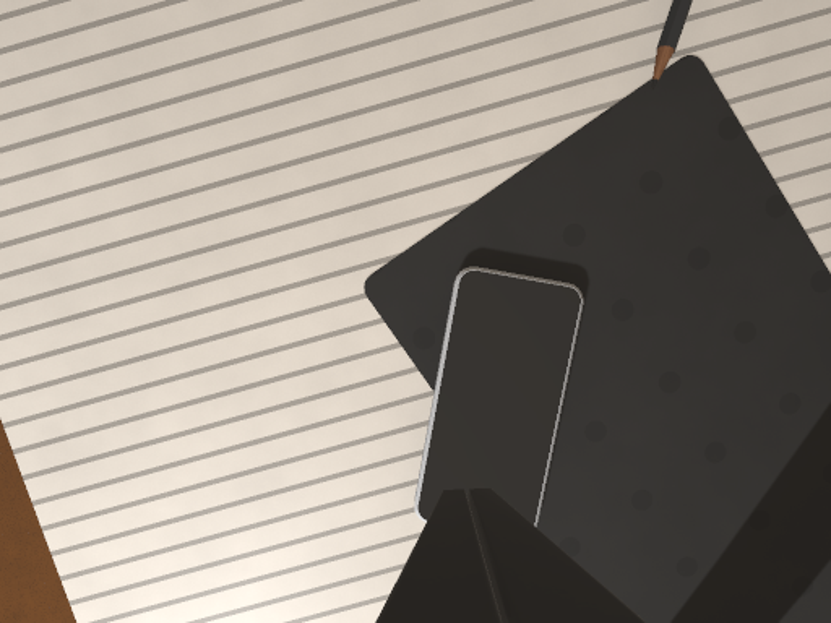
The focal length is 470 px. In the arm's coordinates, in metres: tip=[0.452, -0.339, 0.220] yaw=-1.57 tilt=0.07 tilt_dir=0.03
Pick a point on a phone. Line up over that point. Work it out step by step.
Phone: at (499, 388)
Spot straight below the gripper: (431, 363)
Error right in the image ≈ 0.036 m
Error up in the image ≈ -0.014 m
Image right, in the arm's axes = (cos(yaw), sin(yaw)) = (cos(-1.57), sin(-1.57)) = (0.001, -1.000)
Image up, in the arm's axes = (-sin(yaw), cos(yaw)) = (1.000, 0.001)
Move = error right · image right + error up · image up = 0.036 · (0.001, -1.000) + (-0.014) · (1.000, 0.001) = (-0.014, -0.036) m
Target = tip + move = (0.452, -0.339) + (-0.014, -0.036) = (0.438, -0.375) m
Distance to move = √((-0.014)² + (-0.036)²) = 0.039 m
Lined up to begin with (within 0.02 m)? 0.039 ≥ 0.02, so no
